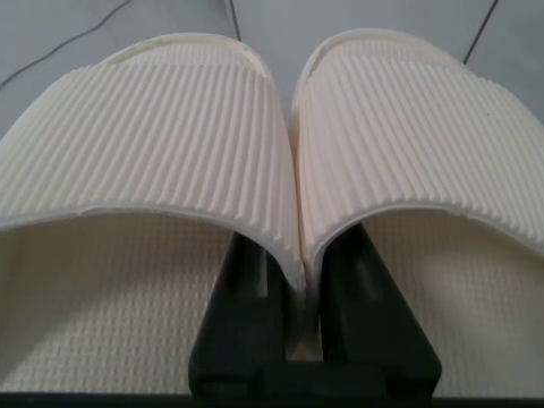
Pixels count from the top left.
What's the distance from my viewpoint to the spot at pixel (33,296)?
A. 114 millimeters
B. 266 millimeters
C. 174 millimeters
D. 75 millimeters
A.
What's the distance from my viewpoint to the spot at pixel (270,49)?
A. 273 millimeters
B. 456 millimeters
B.
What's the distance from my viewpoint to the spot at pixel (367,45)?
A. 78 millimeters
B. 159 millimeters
B.
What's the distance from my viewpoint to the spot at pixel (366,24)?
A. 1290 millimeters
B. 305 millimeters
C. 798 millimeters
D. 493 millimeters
B.
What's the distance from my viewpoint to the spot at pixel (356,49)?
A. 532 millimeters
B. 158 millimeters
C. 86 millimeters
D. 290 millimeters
B.
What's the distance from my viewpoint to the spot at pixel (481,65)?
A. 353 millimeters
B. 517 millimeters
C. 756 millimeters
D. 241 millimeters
D.
